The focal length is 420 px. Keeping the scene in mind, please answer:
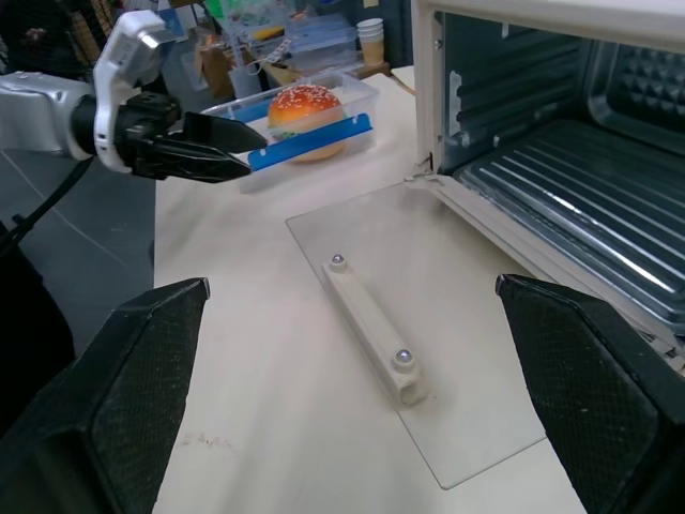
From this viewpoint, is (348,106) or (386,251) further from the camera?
(348,106)

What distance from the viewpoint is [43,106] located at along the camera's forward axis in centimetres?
31.1

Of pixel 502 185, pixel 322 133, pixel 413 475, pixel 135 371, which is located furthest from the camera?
pixel 322 133

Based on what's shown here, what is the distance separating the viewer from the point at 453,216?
38.8 cm

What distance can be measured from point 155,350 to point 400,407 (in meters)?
0.210

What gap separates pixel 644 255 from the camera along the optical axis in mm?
267

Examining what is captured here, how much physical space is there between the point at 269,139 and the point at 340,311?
0.225 m

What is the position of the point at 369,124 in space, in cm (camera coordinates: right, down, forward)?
(3.8, -15.2, 49.4)

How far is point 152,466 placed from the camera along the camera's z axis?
2.75 inches

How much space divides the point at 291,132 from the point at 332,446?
33.0cm

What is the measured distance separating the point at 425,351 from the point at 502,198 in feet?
0.479

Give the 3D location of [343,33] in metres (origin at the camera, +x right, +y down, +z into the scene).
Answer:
(0.016, -0.593, 1.131)

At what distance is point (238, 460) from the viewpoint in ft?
0.815

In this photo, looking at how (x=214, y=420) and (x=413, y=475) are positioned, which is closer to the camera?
(x=413, y=475)

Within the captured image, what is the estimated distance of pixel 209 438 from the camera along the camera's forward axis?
26.3 cm

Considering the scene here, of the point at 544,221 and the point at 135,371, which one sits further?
the point at 544,221

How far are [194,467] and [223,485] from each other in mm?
24

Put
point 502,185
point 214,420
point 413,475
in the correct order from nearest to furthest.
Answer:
1. point 413,475
2. point 214,420
3. point 502,185

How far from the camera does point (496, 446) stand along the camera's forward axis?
0.748 ft

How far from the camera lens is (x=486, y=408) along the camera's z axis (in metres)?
0.245

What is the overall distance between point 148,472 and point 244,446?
0.205m

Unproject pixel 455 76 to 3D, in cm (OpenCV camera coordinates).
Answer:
(9.5, -14.4, 33.9)

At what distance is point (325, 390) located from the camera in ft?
0.900
